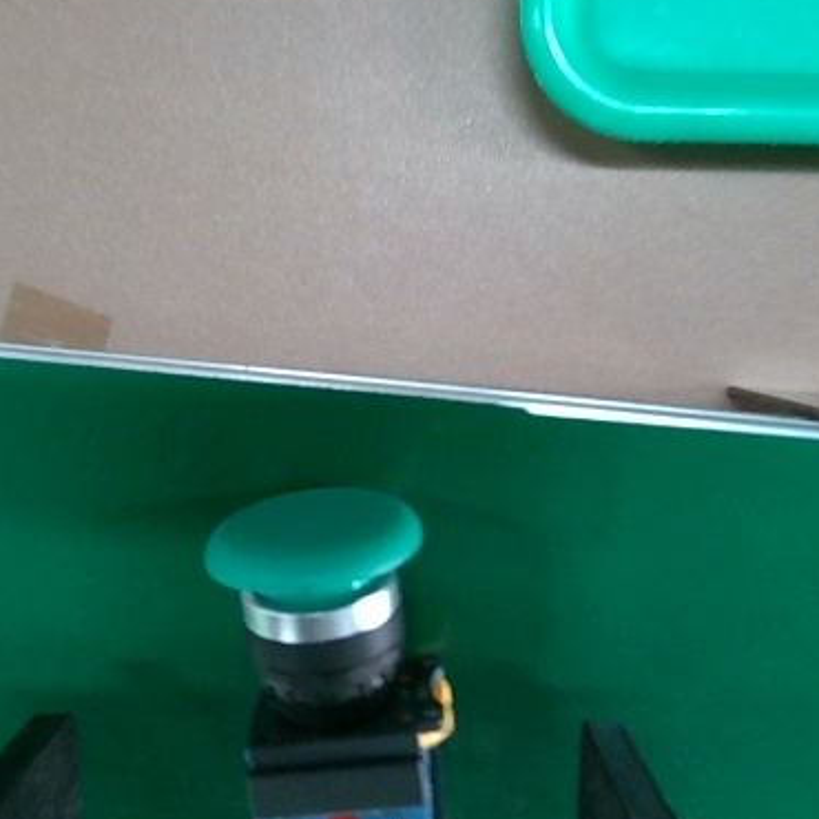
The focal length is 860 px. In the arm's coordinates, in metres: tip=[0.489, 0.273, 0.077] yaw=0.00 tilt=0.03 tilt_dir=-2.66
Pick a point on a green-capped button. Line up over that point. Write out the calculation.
Green-capped button: pixel (317, 651)
Spot straight below the gripper: (336, 742)
Gap right in the picture ≈ -0.002 m
Gap up in the picture ≈ 0.022 m
Picture right, in the arm's axes = (cos(yaw), sin(yaw)) = (cos(0.00), sin(0.00)) = (1.000, 0.000)
Picture up, in the arm's axes = (-sin(yaw), cos(yaw)) = (0.000, 1.000)
Move = gap right × picture right + gap up × picture up = -0.002 × (1.000, 0.000) + 0.022 × (0.000, 1.000) = (-0.002, 0.022) m
Target = tip + move = (0.489, 0.273) + (-0.002, 0.022) = (0.487, 0.295) m
Length of the move = √((-0.002)² + 0.022²) = 0.022 m
Already lined up (within 0.02 m)? 0.022 ≥ 0.02, so no
